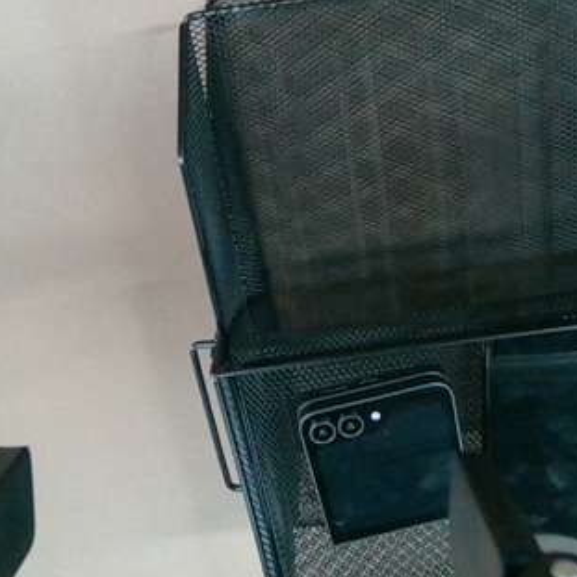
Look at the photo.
For the small black phone at <379, 438>, the width is 0.070 m.
Relative to the camera, the small black phone at <379, 438> sits at a depth of 0.331 m.
